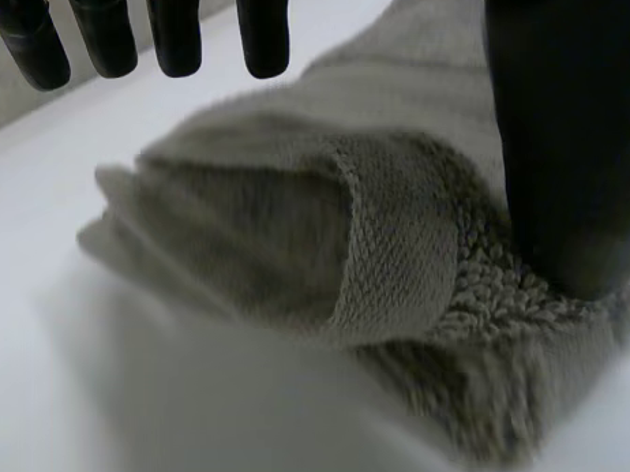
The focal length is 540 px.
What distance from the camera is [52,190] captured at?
384 mm

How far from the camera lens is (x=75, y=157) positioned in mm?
426

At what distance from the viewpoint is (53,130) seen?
504mm

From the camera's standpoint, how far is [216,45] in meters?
0.577

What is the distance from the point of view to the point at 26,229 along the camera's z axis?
0.346 meters

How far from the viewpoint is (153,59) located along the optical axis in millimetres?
609

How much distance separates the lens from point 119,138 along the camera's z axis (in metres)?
0.430

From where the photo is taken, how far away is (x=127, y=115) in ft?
1.544
